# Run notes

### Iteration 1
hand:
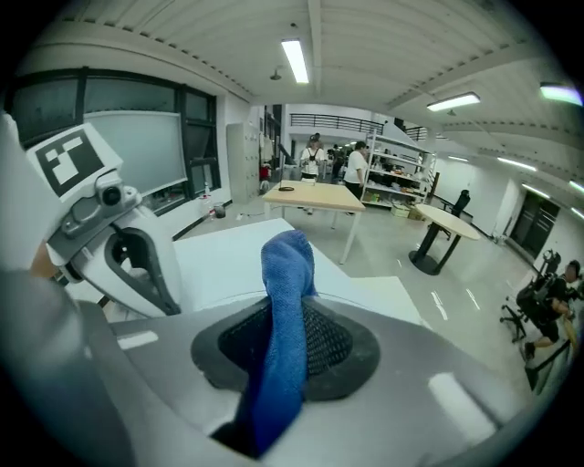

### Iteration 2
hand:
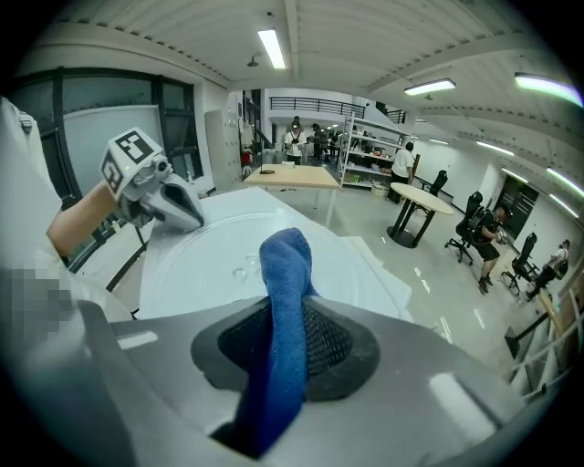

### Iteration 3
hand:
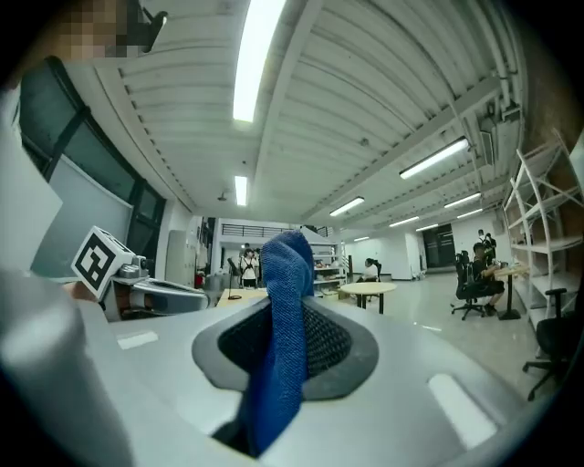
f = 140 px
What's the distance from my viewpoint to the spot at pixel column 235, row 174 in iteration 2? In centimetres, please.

About 321cm.

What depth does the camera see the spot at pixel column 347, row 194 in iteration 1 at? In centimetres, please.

Approximately 152cm.

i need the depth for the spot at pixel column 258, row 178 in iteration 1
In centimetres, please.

About 361cm from the camera.

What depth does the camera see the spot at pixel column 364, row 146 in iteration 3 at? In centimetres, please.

The spot at pixel column 364, row 146 in iteration 3 sits about 174cm away.

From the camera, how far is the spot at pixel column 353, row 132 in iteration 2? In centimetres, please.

Looks like 291cm.

